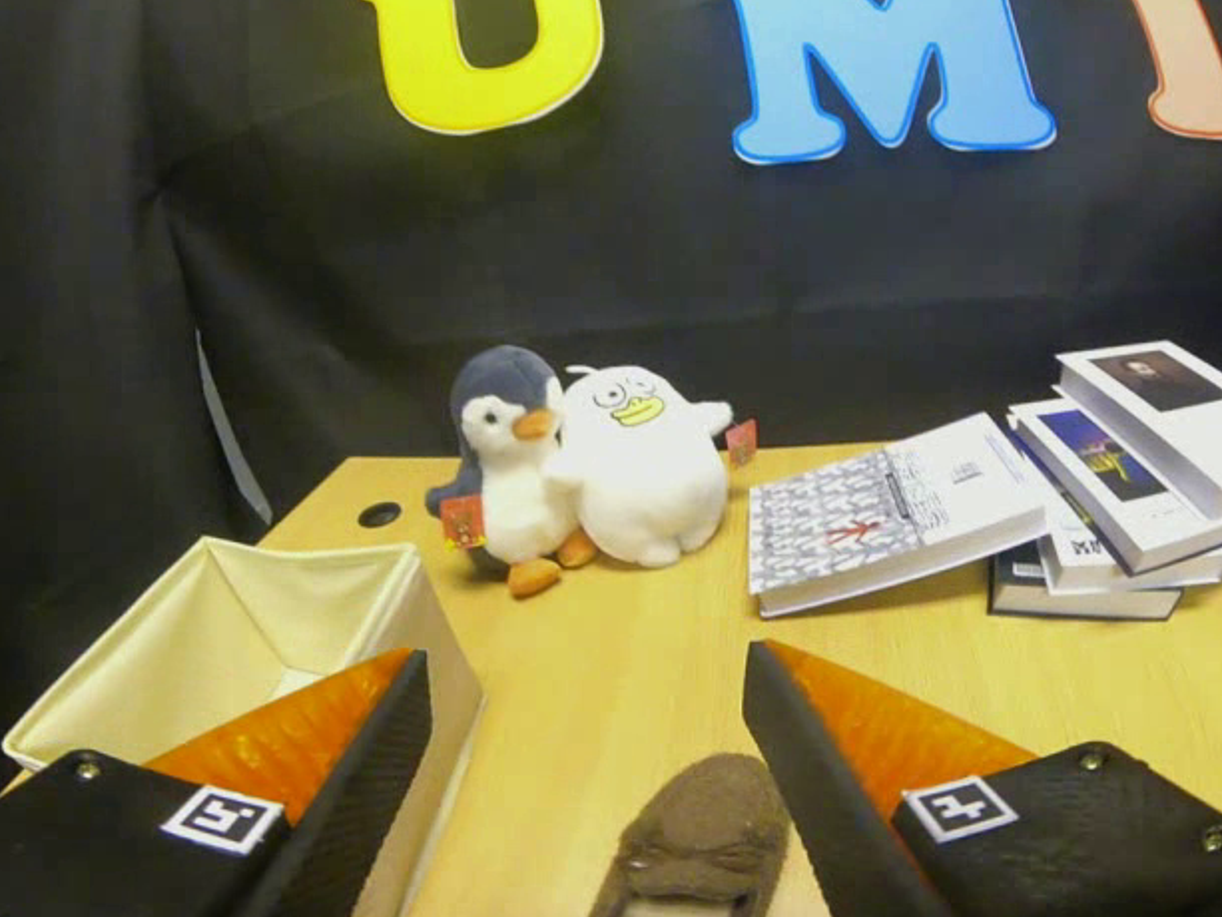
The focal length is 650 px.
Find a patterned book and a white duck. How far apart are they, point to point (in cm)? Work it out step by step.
Patterned book: at (888, 517), depth ≈ 48.8 cm
White duck: at (644, 461), depth ≈ 55.5 cm
Offset across the image ≈ 20.3 cm
Depth offset = 55.5 - 48.8 = 6.7 cm
Straight-line distance = √(offset across the image² + depth offset²) = √(20.3² + 6.7²) = 21.4 cm
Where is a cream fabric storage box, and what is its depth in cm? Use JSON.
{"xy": [246, 636], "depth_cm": 41.6}
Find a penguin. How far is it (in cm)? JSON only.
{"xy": [509, 467], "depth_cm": 56.3}
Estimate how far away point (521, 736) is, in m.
0.419
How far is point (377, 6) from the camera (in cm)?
62.9
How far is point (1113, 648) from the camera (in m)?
0.332
